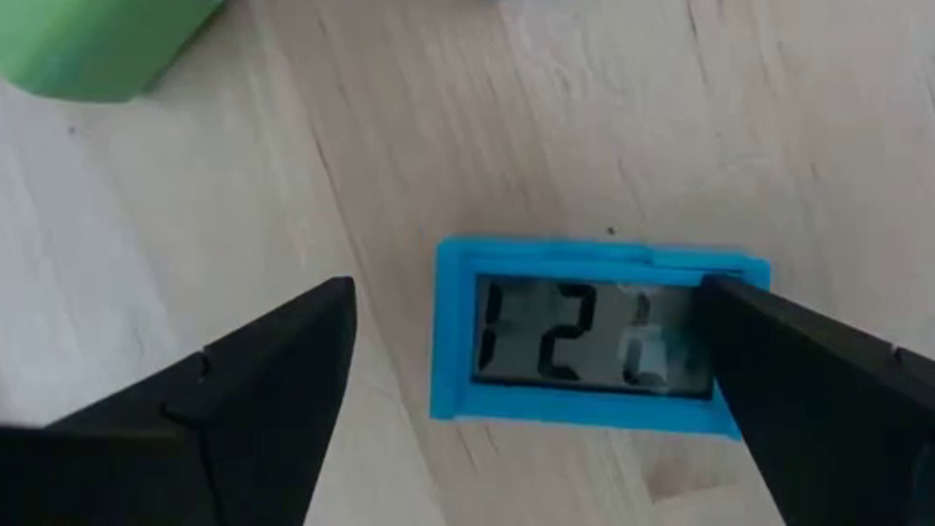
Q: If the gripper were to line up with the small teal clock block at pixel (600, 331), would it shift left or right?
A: Right.
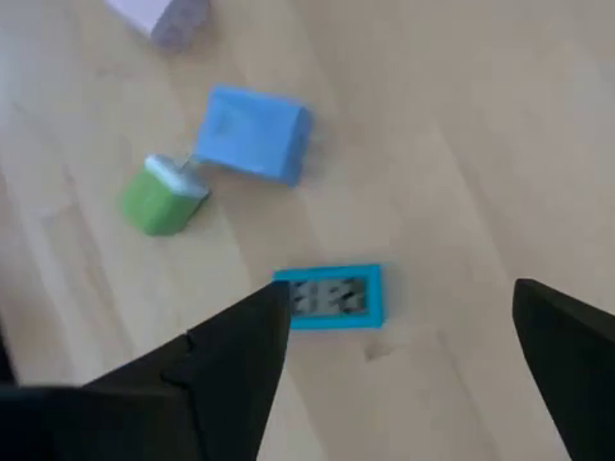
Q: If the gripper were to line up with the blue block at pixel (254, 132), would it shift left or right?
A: Left.
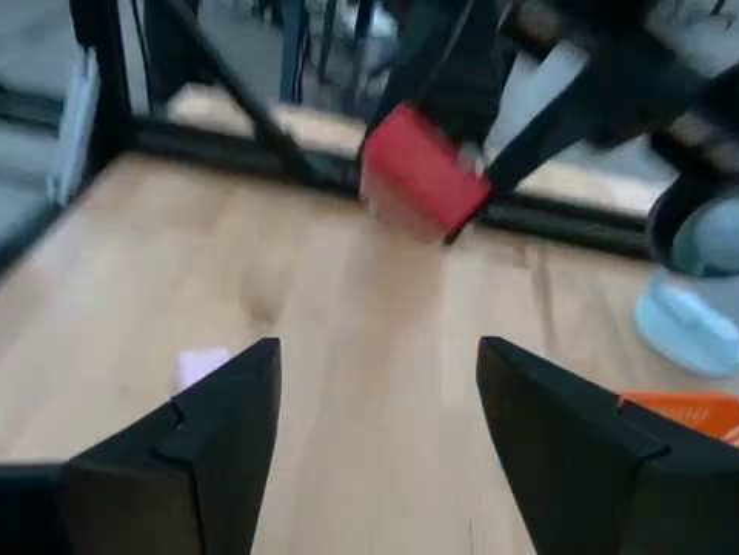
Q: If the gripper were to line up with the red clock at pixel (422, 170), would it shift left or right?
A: Right.
